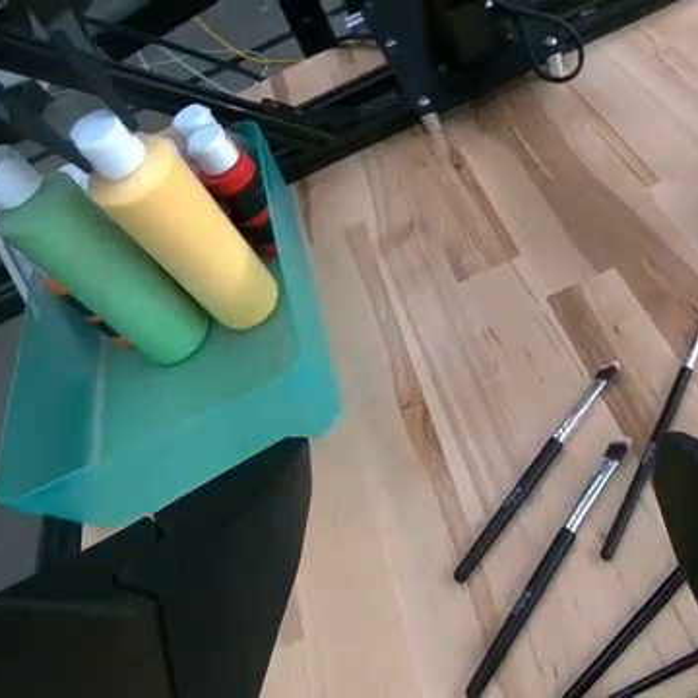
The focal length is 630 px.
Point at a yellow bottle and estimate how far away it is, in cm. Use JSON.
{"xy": [148, 192], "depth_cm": 32.0}
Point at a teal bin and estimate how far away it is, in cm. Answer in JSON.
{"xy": [80, 446], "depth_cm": 40.9}
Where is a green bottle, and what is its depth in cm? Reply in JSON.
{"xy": [59, 229], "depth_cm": 34.3}
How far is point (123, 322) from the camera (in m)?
0.399
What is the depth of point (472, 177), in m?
0.455
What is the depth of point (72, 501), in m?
0.336
